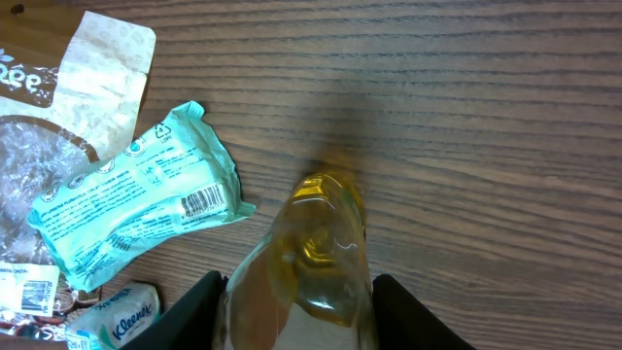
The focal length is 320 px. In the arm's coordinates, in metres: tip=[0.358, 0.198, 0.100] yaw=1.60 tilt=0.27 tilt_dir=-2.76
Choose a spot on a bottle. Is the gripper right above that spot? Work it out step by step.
Bottle: pixel (294, 305)
Spot straight below the gripper: (307, 289)
Error right in the picture ≈ -0.002 m
Error up in the picture ≈ 0.003 m
Picture right, in the arm's axes = (cos(yaw), sin(yaw)) = (cos(1.60), sin(1.60)) = (-0.029, 1.000)
Picture up, in the arm's axes = (-sin(yaw), cos(yaw)) = (-1.000, -0.029)
Move = error right · picture right + error up · picture up = -0.002 · (-0.029, 1.000) + 0.003 · (-1.000, -0.029) = (-0.003, -0.002) m
Target = tip + move = (0.358, 0.198) + (-0.003, -0.002) = (0.355, 0.196) m
Distance to move = √((-0.003)² + (-0.002)²) = 0.004 m
Lined up (within 0.02 m)? 0.004 < 0.02, so yes
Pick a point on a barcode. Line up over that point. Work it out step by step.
Barcode: pixel (204, 200)
Spot straight below the gripper: (307, 289)
Error right in the picture ≈ -0.070 m
Error up in the picture ≈ 0.002 m
Picture right, in the arm's axes = (cos(yaw), sin(yaw)) = (cos(1.60), sin(1.60)) = (-0.029, 1.000)
Picture up, in the arm's axes = (-sin(yaw), cos(yaw)) = (-1.000, -0.029)
Move = error right · picture right + error up · picture up = -0.070 · (-0.029, 1.000) + 0.002 · (-1.000, -0.029) = (0.000, -0.070) m
Target = tip + move = (0.358, 0.198) + (0.000, -0.070) = (0.358, 0.128) m
Distance to move = √(0.000² + (-0.070)²) = 0.070 m
Lined up already (within 0.02 m)? 0.070 ≥ 0.02, so no
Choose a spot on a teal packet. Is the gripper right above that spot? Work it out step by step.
Teal packet: pixel (158, 193)
Spot straight below the gripper: (307, 289)
Error right in the picture ≈ -0.096 m
Error up in the picture ≈ 0.007 m
Picture right, in the arm's axes = (cos(yaw), sin(yaw)) = (cos(1.60), sin(1.60)) = (-0.029, 1.000)
Picture up, in the arm's axes = (-sin(yaw), cos(yaw)) = (-1.000, -0.029)
Move = error right · picture right + error up · picture up = -0.096 · (-0.029, 1.000) + 0.007 · (-1.000, -0.029) = (-0.004, -0.096) m
Target = tip + move = (0.358, 0.198) + (-0.004, -0.096) = (0.354, 0.102) m
Distance to move = √((-0.004)² + (-0.096)²) = 0.096 m
Lined up (within 0.02 m)? 0.096 ≥ 0.02, so no
